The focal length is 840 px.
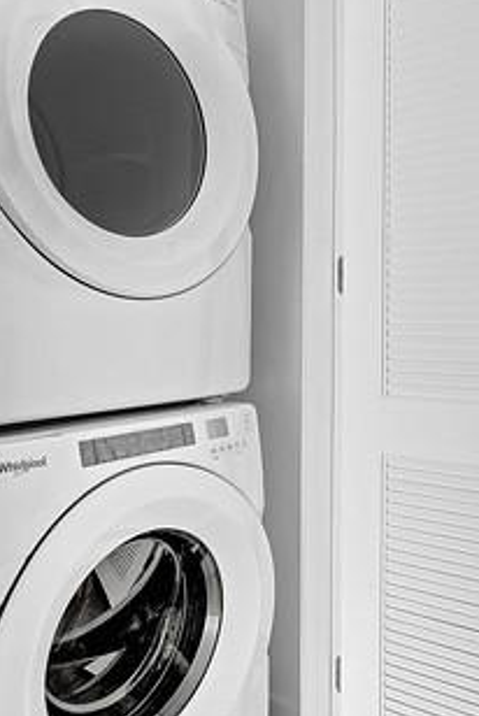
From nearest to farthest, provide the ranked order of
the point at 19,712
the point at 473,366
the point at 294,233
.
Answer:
the point at 19,712
the point at 473,366
the point at 294,233

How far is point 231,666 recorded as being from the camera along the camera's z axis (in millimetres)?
1591

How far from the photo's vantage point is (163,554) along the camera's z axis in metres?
1.57

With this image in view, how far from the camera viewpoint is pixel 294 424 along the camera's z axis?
1.91m

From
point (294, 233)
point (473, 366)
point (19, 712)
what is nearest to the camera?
point (19, 712)

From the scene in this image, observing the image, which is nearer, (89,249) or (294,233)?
(89,249)

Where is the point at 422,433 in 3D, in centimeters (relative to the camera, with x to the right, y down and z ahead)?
(33, 13, 153)

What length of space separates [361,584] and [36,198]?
948 millimetres

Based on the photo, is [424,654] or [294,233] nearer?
[424,654]

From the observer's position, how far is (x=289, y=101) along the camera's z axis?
6.10ft

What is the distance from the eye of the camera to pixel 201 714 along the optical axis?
1.54m

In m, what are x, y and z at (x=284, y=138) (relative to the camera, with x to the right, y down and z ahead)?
(0.10, -0.50, 1.87)

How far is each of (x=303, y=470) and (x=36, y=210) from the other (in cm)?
87

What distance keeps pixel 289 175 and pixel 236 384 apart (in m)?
0.51

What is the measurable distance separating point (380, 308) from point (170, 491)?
52cm

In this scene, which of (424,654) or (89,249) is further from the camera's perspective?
(424,654)

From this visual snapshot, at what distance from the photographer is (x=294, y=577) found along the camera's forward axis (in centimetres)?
196

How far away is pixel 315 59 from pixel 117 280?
0.72 m

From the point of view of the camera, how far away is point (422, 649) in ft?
5.12

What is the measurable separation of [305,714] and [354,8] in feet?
4.76

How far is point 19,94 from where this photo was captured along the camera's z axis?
120 cm

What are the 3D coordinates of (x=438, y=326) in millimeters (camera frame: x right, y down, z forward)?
(357, -60, 1497)

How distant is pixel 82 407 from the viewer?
136 centimetres
